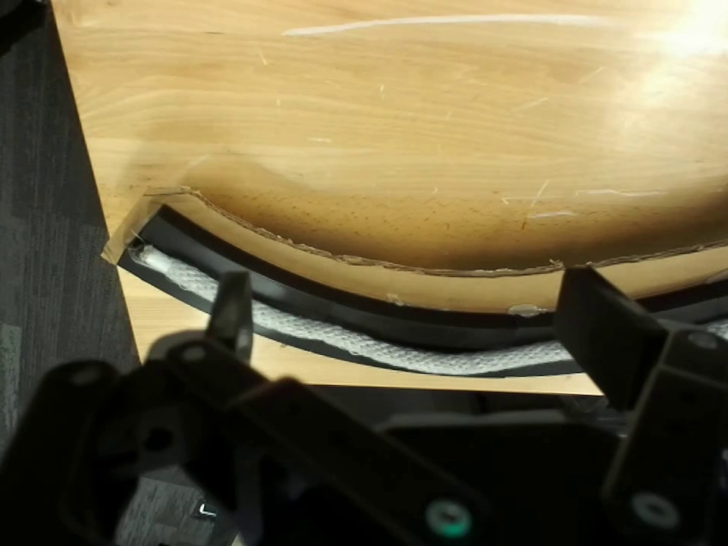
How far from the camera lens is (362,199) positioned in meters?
0.52

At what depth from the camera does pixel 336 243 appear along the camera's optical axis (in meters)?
0.54

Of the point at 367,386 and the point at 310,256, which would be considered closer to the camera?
the point at 310,256

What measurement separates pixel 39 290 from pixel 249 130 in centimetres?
147.7

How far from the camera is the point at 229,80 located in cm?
45.1

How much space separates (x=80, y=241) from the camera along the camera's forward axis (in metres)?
1.53

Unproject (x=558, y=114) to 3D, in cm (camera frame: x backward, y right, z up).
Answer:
(-47.0, 15.8, 13.0)

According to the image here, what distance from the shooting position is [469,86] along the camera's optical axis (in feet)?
1.50

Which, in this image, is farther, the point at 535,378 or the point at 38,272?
the point at 38,272

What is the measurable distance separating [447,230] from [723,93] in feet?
0.78

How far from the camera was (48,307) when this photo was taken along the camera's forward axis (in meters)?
1.67

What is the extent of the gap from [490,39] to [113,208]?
371 mm

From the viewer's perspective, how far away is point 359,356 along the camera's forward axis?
0.54 m

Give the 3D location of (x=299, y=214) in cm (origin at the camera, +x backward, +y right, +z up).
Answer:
(-52.5, -6.2, 5.6)

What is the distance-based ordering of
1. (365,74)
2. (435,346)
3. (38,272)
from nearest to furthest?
(365,74) → (435,346) → (38,272)

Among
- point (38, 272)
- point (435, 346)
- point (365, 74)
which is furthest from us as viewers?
point (38, 272)

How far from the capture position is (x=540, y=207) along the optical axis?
52.0 cm

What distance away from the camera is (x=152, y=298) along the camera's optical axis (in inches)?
21.65

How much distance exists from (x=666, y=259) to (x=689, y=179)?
77 mm

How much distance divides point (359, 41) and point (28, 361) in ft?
6.08

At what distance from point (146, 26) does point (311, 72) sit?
0.13 m

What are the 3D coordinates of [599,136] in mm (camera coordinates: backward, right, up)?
(-481, 195, 114)

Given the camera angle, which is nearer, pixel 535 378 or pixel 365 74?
pixel 365 74
